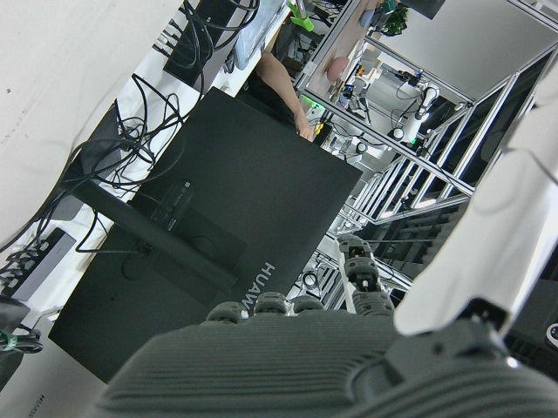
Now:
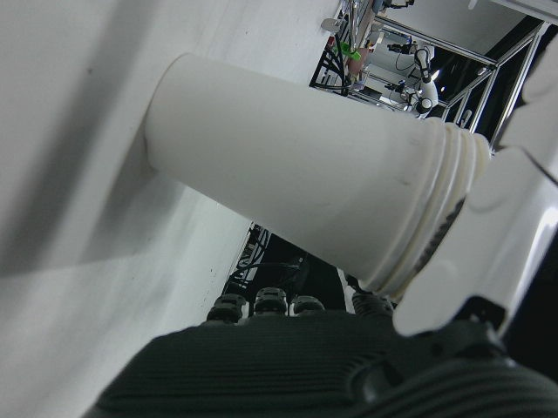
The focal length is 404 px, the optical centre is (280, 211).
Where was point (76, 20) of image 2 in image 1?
out of view
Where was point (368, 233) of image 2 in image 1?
out of view
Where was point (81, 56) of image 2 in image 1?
out of view
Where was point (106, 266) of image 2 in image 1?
out of view
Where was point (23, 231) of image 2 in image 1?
out of view
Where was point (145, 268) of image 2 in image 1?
out of view
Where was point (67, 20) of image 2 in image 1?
out of view
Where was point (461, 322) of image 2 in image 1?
on the gripper
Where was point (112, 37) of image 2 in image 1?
out of view
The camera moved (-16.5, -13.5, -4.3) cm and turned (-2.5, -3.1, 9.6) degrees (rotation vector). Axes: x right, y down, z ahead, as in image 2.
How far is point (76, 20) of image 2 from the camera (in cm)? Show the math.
Same point in image 1: out of view, so can't triangulate
Depth ~ 10.2 cm
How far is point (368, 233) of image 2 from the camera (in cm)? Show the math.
Same point in image 1: out of view, so can't triangulate
Depth ~ 14.2 cm
